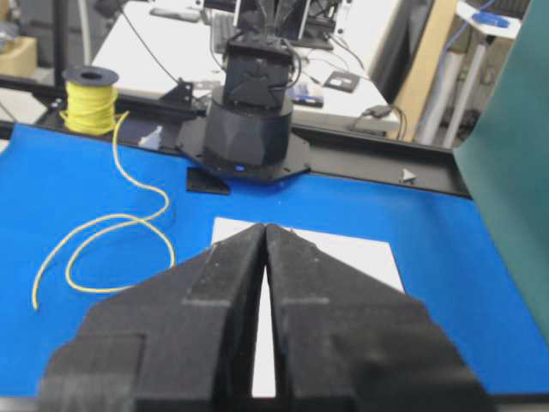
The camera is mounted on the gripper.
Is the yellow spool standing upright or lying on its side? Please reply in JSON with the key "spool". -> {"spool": "upright"}
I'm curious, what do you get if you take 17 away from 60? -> It's 43
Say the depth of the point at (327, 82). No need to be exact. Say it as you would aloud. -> One hundred thirty-two centimetres
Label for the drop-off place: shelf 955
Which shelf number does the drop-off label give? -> Shelf 955
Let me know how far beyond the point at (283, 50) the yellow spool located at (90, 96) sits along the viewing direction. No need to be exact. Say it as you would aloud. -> Twelve centimetres
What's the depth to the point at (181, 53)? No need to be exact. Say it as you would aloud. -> One hundred thirty-two centimetres
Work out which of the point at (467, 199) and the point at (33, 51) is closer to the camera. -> The point at (467, 199)
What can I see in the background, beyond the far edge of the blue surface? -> There is a white desk with cables and small electronics on it, and a wooden post to the right.
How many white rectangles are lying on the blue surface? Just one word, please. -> One
